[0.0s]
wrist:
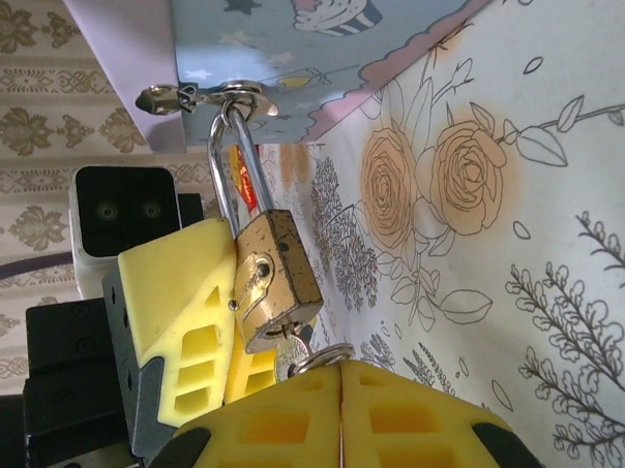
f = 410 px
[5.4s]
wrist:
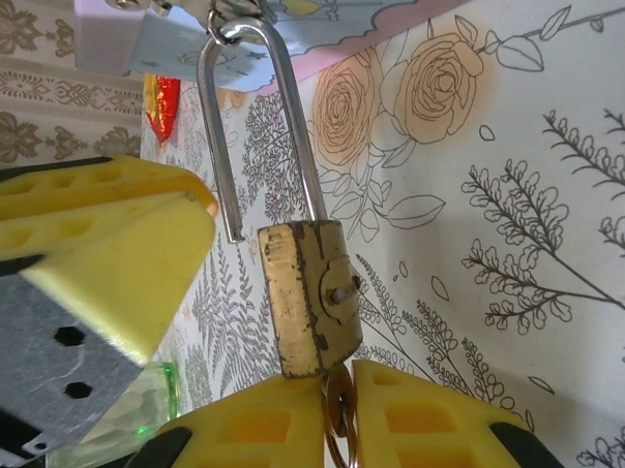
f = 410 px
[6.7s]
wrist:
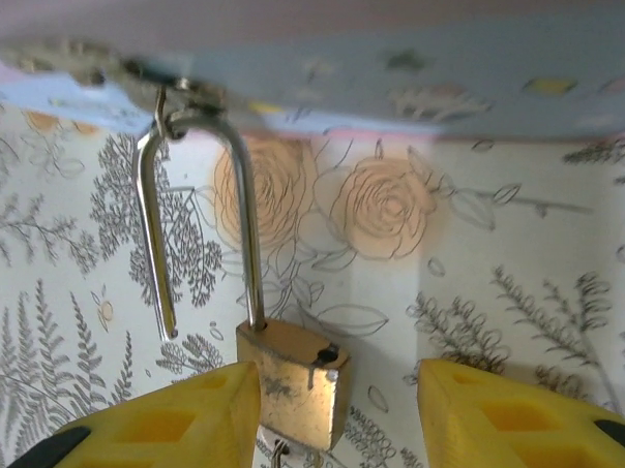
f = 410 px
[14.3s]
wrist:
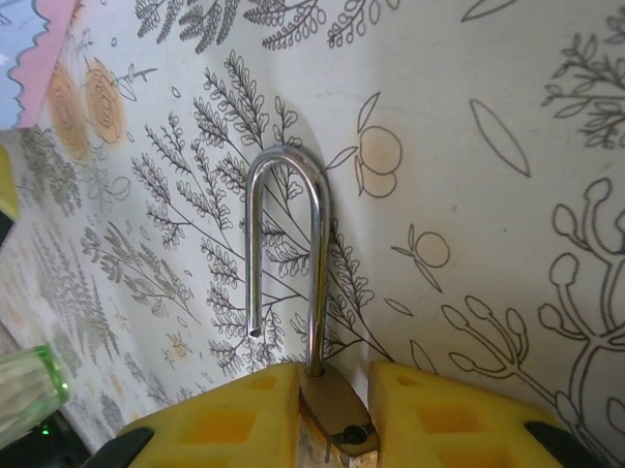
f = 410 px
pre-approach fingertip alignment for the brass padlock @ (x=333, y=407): Left by 0.1 centimeters, then down by 0.2 centimeters.
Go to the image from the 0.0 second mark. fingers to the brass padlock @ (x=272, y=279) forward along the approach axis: 0.9 centimeters.
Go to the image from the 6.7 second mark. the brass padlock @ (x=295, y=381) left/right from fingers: Left by 1.0 centimeters.
